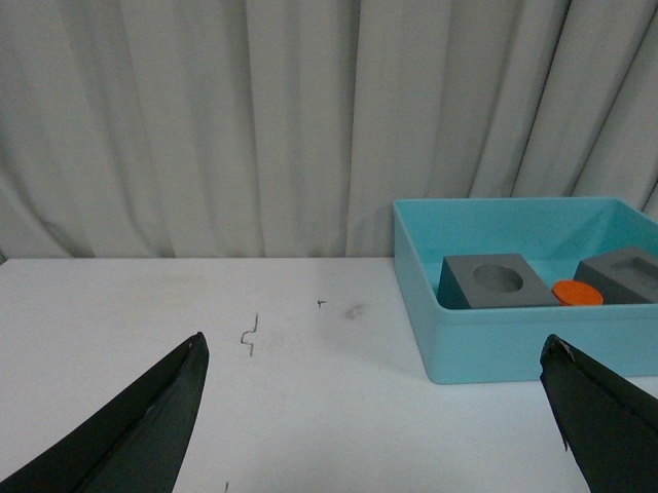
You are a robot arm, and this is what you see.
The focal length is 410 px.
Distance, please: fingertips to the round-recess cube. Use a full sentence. The gap from the gripper tips to the round-recess cube is around 37.5 centimetres.
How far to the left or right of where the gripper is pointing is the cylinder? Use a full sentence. Centering the tool tip on the cylinder calls for a sideways translation of 24.0 centimetres right.
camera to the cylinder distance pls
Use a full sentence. The camera is separated from the cylinder by 40.9 centimetres.
